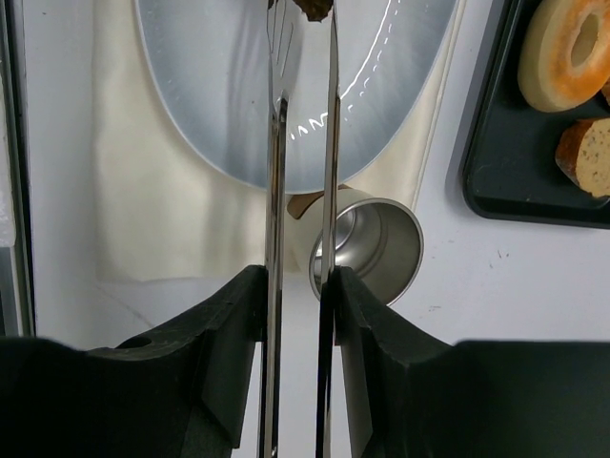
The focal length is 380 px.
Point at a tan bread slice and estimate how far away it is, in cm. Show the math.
Position in the image: (583, 150)
Opposite edges: (582, 120), (582, 189)
Size in the image = 189 - 120 = 69 px
Real size ≈ 6.4 cm
Distance from the camera = focal length * real size / size in the image = 380 * 6.4 / 69 = 35.2 cm
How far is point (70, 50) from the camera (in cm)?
21.6
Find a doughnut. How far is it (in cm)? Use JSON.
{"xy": [564, 64], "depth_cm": 28.2}
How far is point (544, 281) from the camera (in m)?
0.42
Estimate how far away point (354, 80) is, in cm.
26.3
